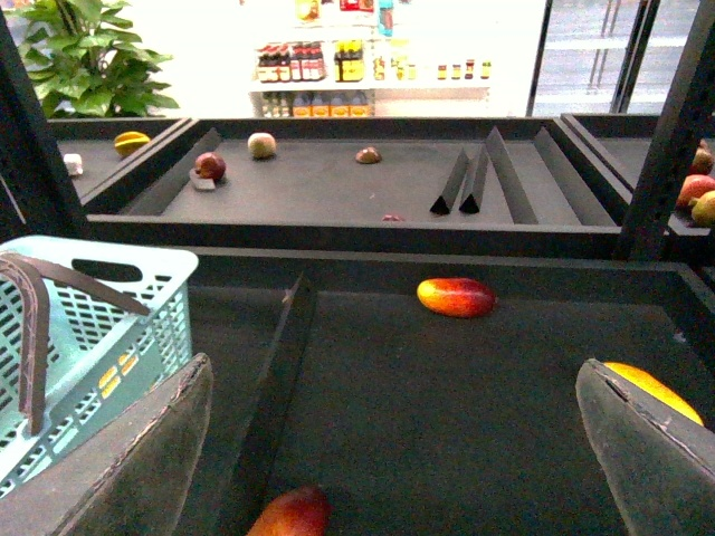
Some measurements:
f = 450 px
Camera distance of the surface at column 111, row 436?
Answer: 7.3 cm
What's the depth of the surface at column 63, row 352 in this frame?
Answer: 64.5 cm
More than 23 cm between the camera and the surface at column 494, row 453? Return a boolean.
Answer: True
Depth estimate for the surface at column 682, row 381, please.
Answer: 60.5 cm
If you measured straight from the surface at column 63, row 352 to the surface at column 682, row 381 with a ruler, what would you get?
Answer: 87.8 cm
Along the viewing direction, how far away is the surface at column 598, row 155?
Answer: 112.3 cm
